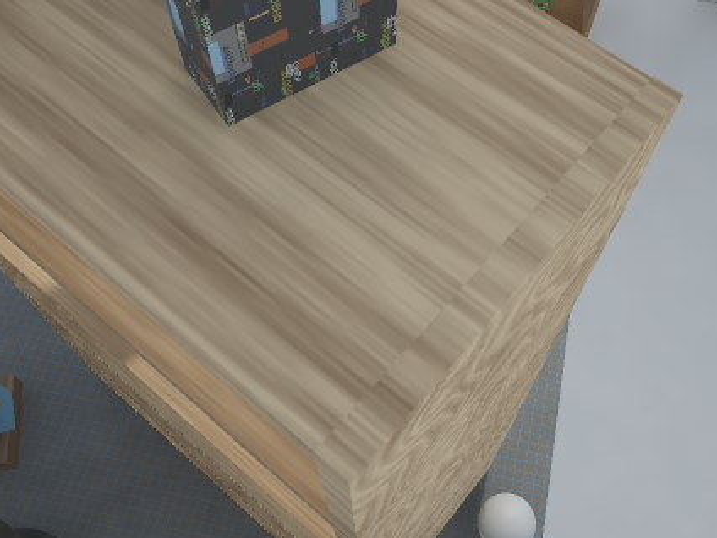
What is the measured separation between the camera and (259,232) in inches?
12.14

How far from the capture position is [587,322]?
1.982 m

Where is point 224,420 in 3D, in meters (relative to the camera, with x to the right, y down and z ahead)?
(-0.069, 0.079, 0.411)

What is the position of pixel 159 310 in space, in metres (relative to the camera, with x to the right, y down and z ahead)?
(-0.072, 0.015, 0.293)

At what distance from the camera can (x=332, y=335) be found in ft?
0.942

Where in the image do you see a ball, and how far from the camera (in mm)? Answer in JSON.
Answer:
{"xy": [506, 523], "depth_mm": 848}

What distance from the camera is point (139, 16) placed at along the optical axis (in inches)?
14.31

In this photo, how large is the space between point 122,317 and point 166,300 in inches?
6.19

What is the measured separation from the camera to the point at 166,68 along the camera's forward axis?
0.349 meters

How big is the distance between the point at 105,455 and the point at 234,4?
0.796m

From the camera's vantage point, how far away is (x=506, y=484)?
36.74 inches

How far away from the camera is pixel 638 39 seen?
244.7cm

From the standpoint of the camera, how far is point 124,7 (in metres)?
0.366
